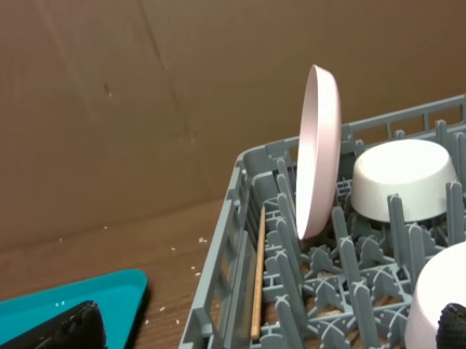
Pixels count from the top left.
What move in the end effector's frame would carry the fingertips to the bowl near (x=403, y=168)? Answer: right: 13.6 cm, down: 5.4 cm and forward: 26.6 cm
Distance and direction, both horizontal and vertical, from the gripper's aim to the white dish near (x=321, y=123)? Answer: right: 4.2 cm and up: 0.2 cm
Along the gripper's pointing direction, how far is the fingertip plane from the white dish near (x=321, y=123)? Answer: 22.0 cm
